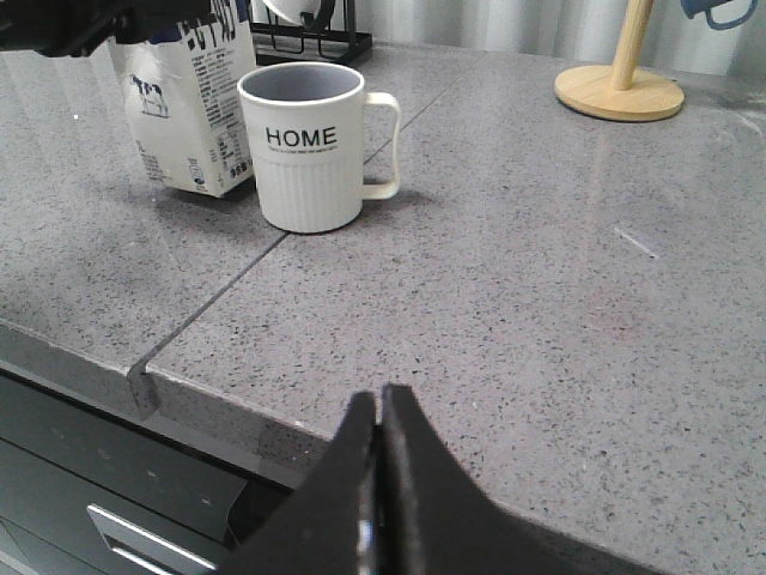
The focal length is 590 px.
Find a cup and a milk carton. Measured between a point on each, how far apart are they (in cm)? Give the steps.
Cup: pixel (302, 107), depth ≈ 35.5 cm
Milk carton: pixel (180, 77), depth ≈ 37.0 cm
Offset in the image plane ≈ 8.1 cm
Depth offset = 37.0 - 35.5 = 1.5 cm
Total distance = √(offset in the image plane² + depth offset²) = √(8.1² + 1.5²) = 8.2 cm
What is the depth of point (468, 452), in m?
0.269
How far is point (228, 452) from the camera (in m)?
0.330
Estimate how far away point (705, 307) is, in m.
0.348
